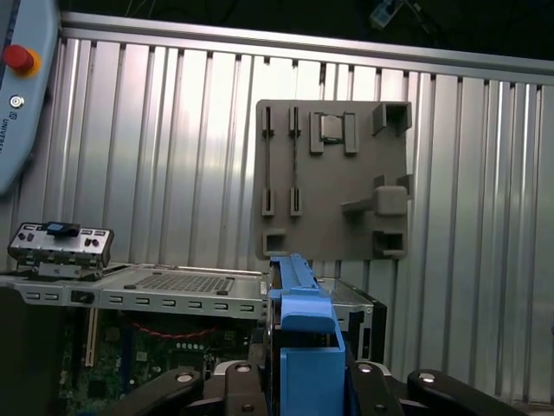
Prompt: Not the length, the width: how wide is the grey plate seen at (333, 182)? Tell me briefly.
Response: It's about 20.4 cm across.

